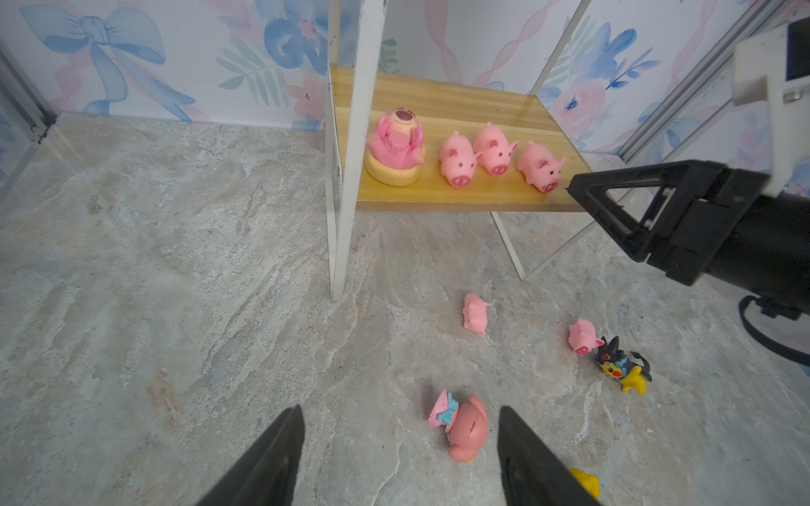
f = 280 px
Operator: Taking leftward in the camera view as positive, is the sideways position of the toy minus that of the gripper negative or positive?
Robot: Negative.
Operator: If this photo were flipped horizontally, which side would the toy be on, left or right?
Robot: Left.
